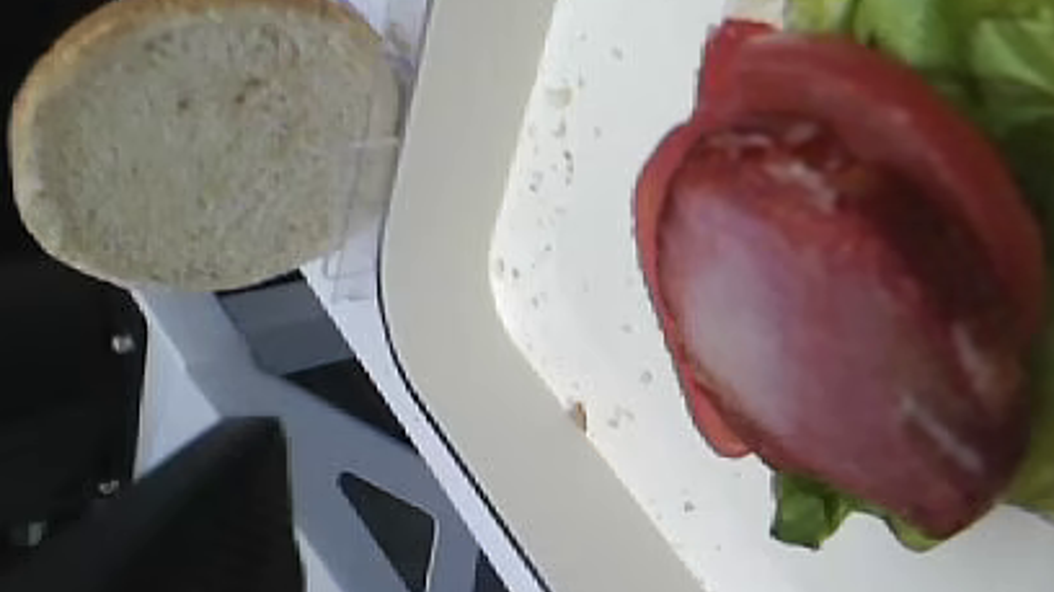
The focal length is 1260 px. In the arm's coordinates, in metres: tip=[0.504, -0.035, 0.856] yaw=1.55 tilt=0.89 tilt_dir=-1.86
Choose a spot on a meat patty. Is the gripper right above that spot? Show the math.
Meat patty: pixel (843, 327)
Going straight down, the gripper lands at: (892, 450)
Gap right in the image ≈ -0.005 m
Gap up in the image ≈ 0.013 m
Image right, in the arm's axes = (cos(yaw), sin(yaw)) = (cos(1.55), sin(1.55)) = (0.021, 1.000)
Image up, in the arm's axes = (-sin(yaw), cos(yaw)) = (-1.000, 0.021)
Move = gap right × image right + gap up × image up = -0.005 × (0.021, 1.000) + 0.013 × (-1.000, 0.021) = (-0.013, -0.005) m
Goal = tip + move = (0.504, -0.035) + (-0.013, -0.005) = (0.491, -0.040) m
Distance to move = √((-0.013)² + (-0.005)²) = 0.014 m
Lined up (within 0.02 m)? 0.014 < 0.02, so yes
